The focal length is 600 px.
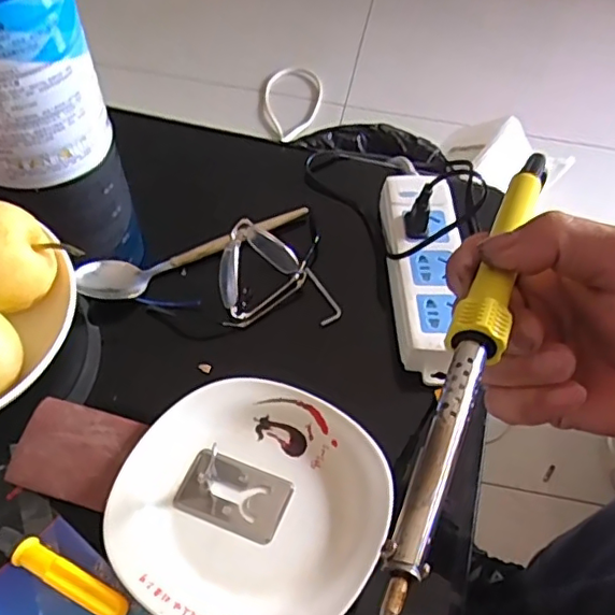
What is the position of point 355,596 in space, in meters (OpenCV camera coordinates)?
(0.027, 0.164, 0.321)

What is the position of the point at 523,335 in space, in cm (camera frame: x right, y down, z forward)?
(8.6, 1.3, 24.0)

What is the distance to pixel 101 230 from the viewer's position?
612mm

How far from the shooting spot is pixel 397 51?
6.270 feet

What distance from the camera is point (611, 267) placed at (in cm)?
23.3

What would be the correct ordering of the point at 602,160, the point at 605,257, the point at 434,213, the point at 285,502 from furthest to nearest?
the point at 602,160 > the point at 434,213 > the point at 285,502 > the point at 605,257

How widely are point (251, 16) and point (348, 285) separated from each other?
1220mm

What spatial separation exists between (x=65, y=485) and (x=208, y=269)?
0.653 ft

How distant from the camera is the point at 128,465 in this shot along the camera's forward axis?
370 millimetres

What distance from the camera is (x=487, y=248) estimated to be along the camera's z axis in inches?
9.78

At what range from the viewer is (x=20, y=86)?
0.460 m

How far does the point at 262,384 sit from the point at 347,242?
0.187 m

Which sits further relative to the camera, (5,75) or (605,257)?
(5,75)

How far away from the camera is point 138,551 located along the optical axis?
1.109ft

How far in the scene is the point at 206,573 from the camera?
1.107 ft

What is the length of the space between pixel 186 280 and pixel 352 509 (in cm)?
22.5

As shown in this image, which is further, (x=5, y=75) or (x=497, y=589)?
(x=497, y=589)

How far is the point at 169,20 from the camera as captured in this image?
1449mm

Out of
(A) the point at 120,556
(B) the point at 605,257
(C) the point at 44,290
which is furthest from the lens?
(C) the point at 44,290

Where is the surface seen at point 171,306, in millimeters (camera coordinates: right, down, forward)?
(-102, 2, 460)

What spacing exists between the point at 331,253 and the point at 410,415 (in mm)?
170

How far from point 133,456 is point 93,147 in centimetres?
28.4

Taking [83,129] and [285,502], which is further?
[83,129]
